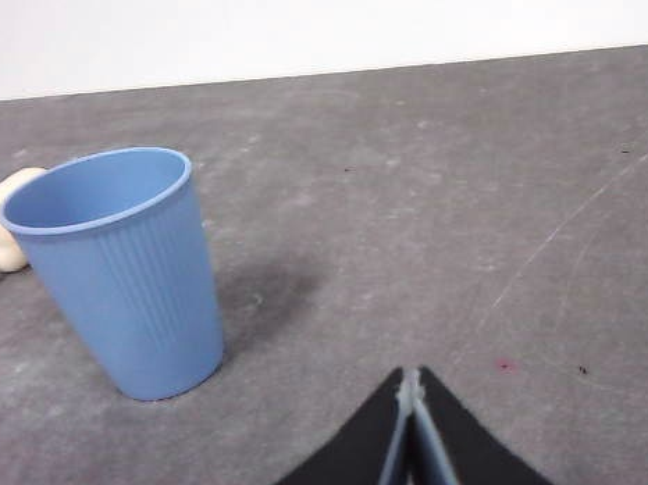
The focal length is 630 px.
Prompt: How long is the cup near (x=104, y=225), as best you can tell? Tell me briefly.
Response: From one end to the other, the cup near (x=104, y=225) is roughly 120 millimetres.

